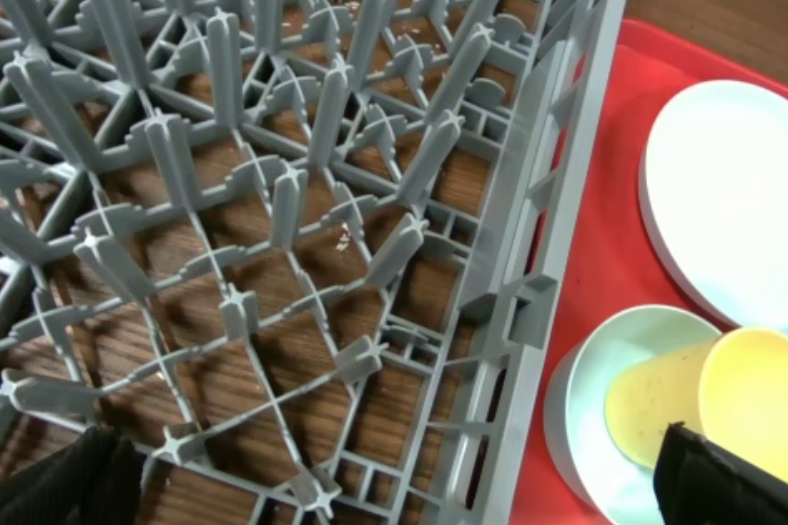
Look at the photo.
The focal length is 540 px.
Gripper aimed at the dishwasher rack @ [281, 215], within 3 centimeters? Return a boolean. False
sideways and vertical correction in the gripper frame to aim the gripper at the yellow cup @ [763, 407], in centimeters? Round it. right 16, then down 9
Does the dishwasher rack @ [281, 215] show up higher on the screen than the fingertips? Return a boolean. True
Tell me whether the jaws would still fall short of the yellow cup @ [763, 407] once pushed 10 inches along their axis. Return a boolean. False
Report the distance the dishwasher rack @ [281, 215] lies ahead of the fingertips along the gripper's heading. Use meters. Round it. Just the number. 0.15
